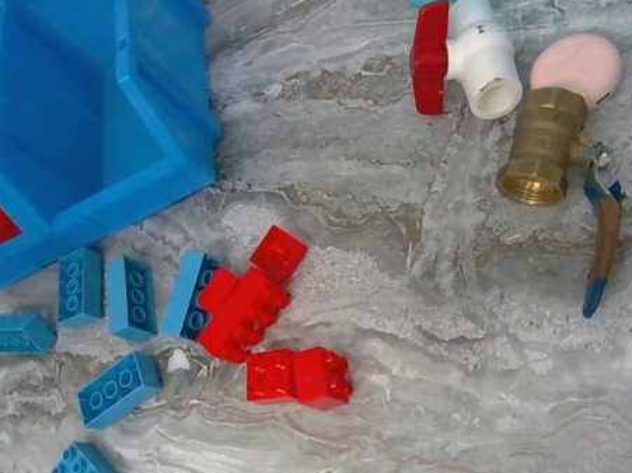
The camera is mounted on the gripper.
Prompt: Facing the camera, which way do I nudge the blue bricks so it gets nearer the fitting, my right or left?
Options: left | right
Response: left

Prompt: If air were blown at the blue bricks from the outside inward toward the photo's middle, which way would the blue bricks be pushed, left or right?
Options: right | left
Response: right

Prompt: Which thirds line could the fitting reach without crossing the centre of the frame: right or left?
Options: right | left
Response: right

